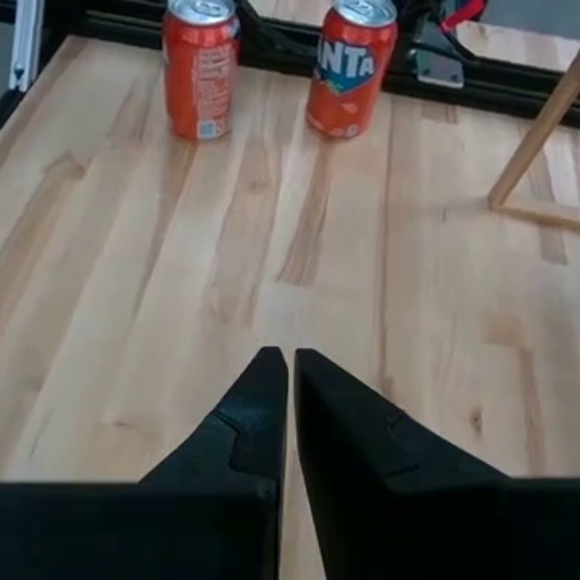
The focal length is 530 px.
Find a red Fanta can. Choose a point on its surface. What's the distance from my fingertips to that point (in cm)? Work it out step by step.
Where the fingertips would meet: at (300, 374), depth ≈ 10.9 cm
Red Fanta can: at (358, 29), depth ≈ 43.3 cm
Ahead = object depth − fingertip depth = 43.3 − 10.9 = 32.4 cm
Right of the fingertips ≈ 8.0 cm
Down from the fingertips ≈ -23.0 cm
Straight-line distance = √(ahead² + right² + down²) = √(32.4² + 8.0² + (-23.0)²) = 40.5 cm
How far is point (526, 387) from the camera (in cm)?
39.1
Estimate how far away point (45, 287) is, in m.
0.41
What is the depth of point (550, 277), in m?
0.45
